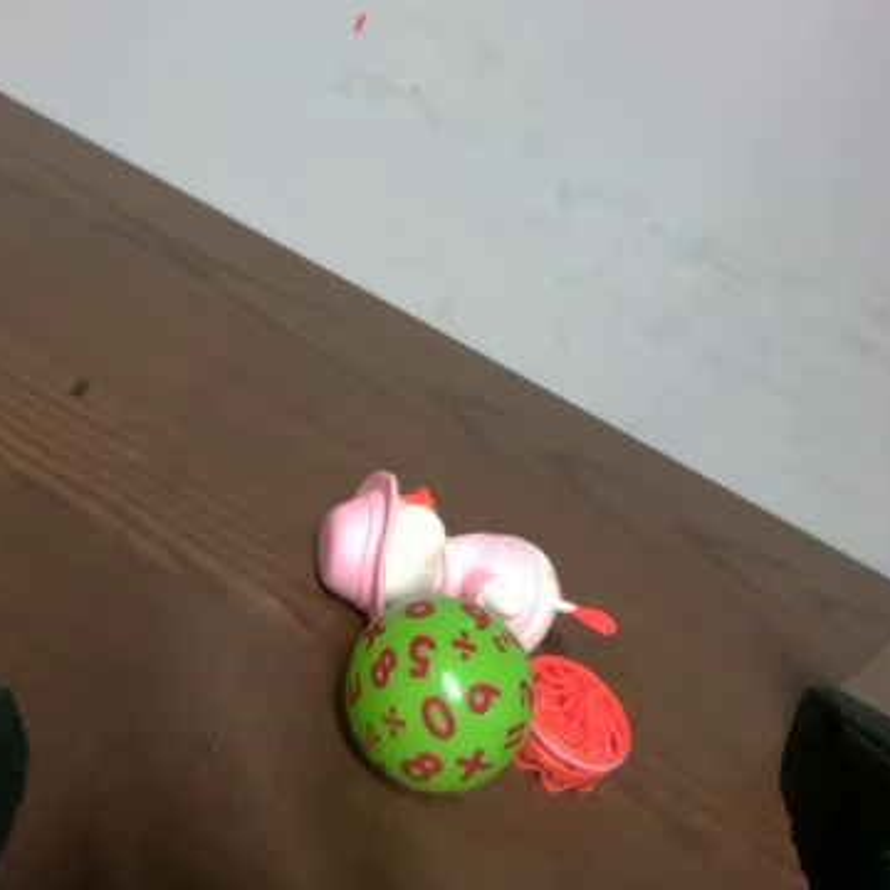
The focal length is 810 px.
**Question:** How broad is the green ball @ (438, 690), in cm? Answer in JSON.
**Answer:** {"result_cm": 6.2}

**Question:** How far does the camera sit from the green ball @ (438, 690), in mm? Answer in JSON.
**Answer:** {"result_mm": 252}

